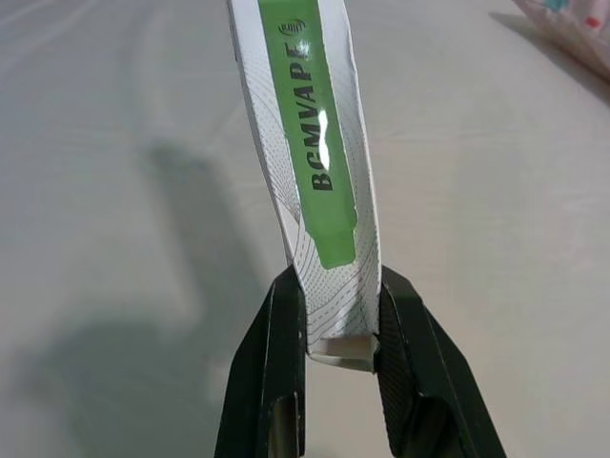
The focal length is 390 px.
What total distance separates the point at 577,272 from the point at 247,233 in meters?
0.213

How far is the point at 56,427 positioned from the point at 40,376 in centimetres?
2.8

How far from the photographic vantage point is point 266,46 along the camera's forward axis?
112 mm

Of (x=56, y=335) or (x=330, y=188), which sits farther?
(x=56, y=335)

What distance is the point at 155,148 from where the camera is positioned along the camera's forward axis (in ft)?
0.989

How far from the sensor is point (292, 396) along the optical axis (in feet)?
0.216

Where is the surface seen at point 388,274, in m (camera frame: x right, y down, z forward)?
(0.021, 0.013, 0.099)

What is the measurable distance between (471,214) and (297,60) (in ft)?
0.667

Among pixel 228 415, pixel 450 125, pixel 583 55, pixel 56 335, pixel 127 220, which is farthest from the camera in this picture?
pixel 583 55

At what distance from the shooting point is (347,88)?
112 mm

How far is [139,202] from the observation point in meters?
0.263

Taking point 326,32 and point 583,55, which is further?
point 583,55

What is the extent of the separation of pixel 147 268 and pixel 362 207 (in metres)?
0.170

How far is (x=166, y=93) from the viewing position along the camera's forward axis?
0.355 m

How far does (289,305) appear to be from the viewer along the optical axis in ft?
0.285

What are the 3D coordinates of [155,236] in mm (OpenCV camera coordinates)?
(-95, 7, 245)

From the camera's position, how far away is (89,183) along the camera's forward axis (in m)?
0.273

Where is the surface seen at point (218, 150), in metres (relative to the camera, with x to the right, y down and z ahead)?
(-0.069, -0.058, 0.304)

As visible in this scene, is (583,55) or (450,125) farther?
(583,55)

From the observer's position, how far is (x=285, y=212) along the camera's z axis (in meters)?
0.103

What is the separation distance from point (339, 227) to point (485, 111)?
1.090 ft

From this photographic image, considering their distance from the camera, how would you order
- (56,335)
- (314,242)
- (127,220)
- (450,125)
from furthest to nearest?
(450,125)
(127,220)
(56,335)
(314,242)
